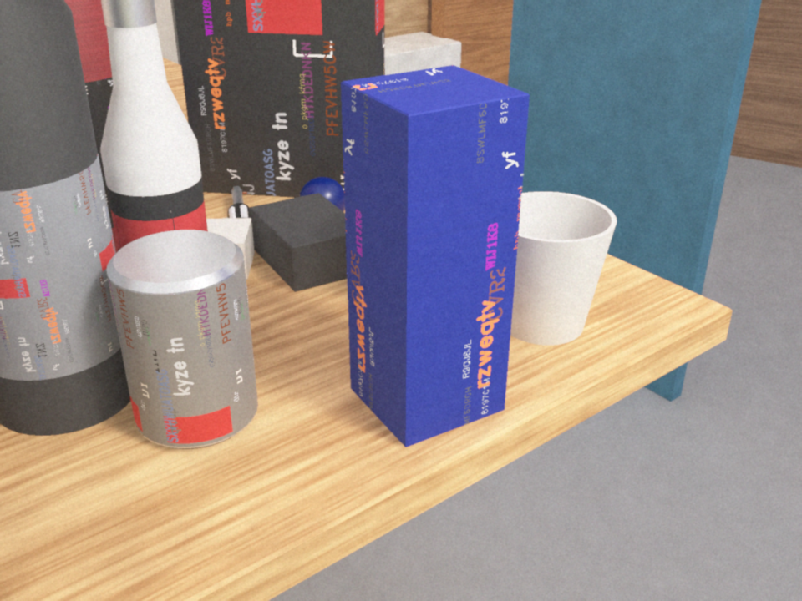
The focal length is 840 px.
Relative to the camera, the cup at (x=558, y=265) sits at a depth of 55.0cm.
The distance of the can at (x=185, y=336) from the box at (x=302, y=240) is about 21.1cm.
Measured from the camera, pixel (x=143, y=338) is 45.2cm away.
From the lens, the can at (x=185, y=336) is about 45.0cm away.
The camera's distance to pixel (x=788, y=280) comes out to 246.9cm.
Checking pixel (x=488, y=129) against pixel (x=283, y=295), the one with less depth is pixel (x=488, y=129).
